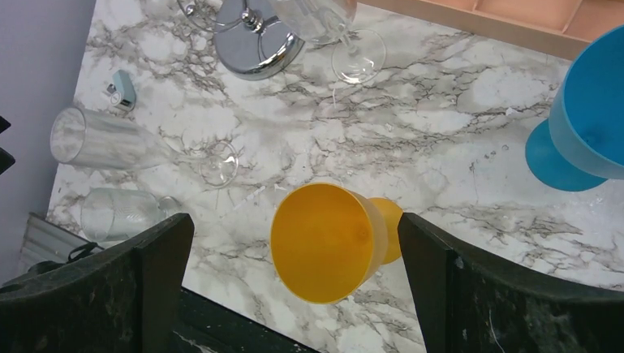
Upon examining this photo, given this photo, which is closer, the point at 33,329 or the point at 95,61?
the point at 33,329

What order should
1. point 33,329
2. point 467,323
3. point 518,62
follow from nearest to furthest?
point 33,329 < point 467,323 < point 518,62

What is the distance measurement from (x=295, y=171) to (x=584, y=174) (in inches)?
11.78

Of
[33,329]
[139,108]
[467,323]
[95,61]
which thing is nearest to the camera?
[33,329]

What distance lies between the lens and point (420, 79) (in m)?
0.395

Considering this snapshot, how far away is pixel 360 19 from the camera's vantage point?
43.2cm

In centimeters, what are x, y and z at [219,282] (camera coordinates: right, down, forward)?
(-12.7, 14.6, 48.2)

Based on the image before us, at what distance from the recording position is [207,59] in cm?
52.9

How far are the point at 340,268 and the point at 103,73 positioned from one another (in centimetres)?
58.5

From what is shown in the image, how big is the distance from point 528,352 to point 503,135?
0.338m

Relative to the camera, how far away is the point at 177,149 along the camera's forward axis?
0.538 m

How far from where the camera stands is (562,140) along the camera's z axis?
0.217m

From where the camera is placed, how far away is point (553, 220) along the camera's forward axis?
331 mm

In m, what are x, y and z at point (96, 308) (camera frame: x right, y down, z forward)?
(-0.051, 0.031, 0.082)

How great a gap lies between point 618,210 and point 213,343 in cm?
48.0

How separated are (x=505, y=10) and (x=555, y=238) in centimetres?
22.5

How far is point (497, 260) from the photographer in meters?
0.094

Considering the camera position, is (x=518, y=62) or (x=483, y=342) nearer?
(x=483, y=342)

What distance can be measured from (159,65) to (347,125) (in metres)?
0.348

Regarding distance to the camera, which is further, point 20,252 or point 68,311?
point 20,252

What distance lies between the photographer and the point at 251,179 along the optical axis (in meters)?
0.475

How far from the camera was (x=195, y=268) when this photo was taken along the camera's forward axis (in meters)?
0.501

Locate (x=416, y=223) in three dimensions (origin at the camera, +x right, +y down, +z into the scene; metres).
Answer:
(0.038, 0.017, 0.128)
